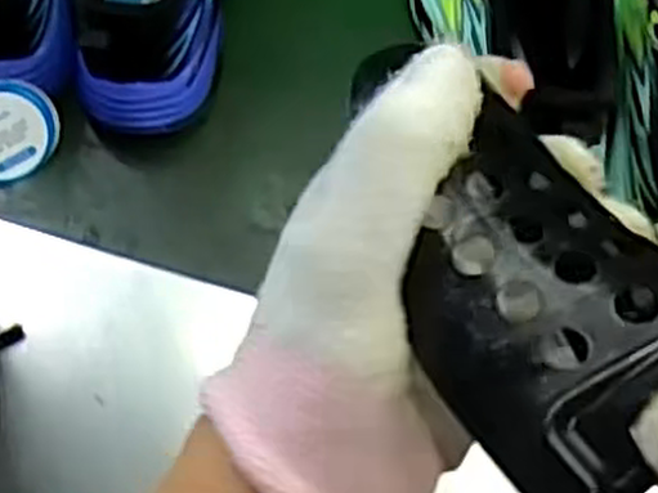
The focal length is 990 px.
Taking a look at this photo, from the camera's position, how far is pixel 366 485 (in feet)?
0.767

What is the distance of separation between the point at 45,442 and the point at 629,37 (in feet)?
1.074

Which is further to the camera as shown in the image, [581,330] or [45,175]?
[45,175]

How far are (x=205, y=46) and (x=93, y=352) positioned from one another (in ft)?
0.535

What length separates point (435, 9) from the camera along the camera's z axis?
0.516 m

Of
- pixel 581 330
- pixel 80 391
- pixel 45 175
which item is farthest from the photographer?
pixel 45 175

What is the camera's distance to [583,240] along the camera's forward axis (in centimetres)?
23.3

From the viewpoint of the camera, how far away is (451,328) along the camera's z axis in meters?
0.227

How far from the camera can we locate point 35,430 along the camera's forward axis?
0.436 metres

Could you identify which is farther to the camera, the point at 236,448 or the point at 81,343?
the point at 81,343

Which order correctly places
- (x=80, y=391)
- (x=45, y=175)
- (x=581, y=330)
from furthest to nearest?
(x=45, y=175), (x=80, y=391), (x=581, y=330)

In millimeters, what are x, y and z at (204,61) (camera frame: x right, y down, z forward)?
(-63, -94, 496)

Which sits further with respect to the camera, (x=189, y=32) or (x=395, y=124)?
(x=189, y=32)

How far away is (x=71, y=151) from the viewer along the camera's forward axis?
1.672 ft

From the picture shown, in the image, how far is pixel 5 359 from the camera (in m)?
0.440

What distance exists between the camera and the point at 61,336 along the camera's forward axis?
45.2cm

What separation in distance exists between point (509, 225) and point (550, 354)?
0.109 ft

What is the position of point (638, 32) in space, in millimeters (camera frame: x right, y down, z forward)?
(144, -100, 472)

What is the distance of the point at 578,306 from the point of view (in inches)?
8.74

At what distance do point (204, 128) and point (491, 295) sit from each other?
1.072ft

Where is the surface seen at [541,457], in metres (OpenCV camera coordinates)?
(0.044, 0.044, 0.211)

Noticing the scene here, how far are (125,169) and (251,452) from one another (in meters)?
0.315

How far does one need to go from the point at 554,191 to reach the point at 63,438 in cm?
27.9
